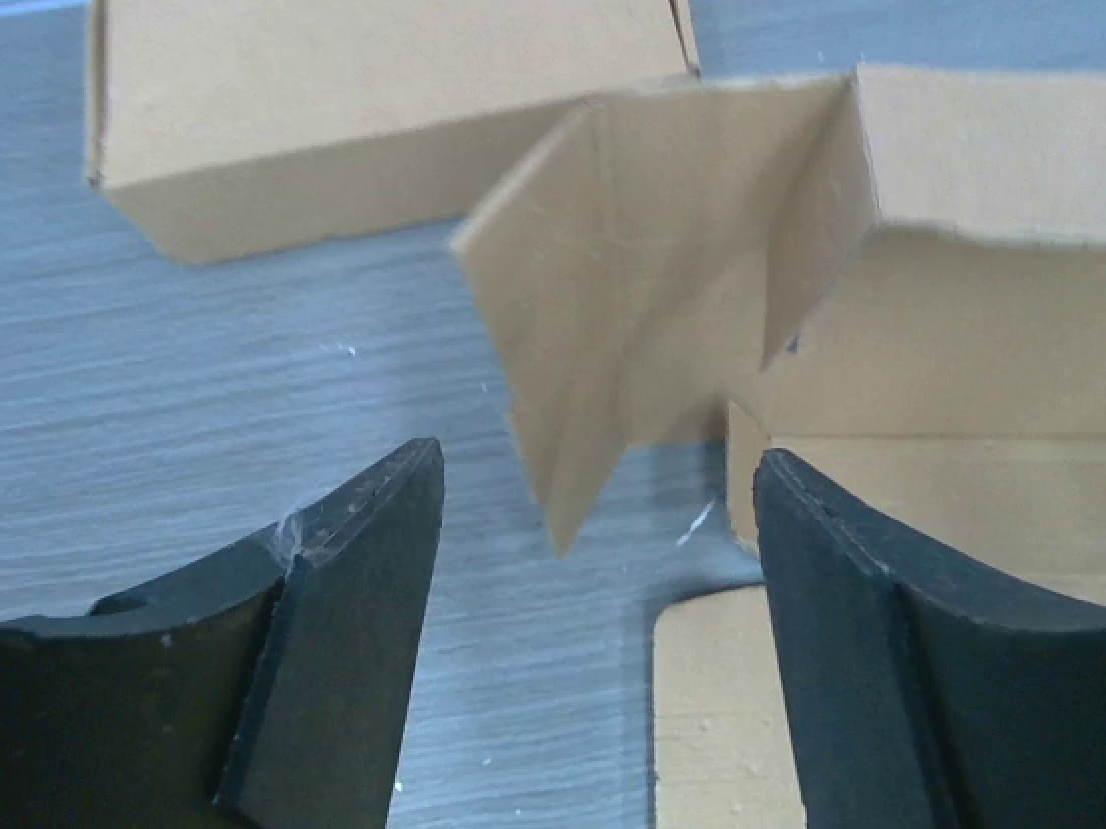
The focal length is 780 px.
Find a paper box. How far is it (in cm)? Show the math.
Location: (325, 60)
Endpoints: (88, 71), (684, 71)
Size in pixels = 684 − 88 = 596 px
Actual size ≈ 26.1 cm
Distance = focal length × actual size / size in pixels = 780 × 26.1 / 596 = 34.2 cm
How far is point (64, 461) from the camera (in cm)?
35.4
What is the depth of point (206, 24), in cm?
34.4
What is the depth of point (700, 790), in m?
0.302
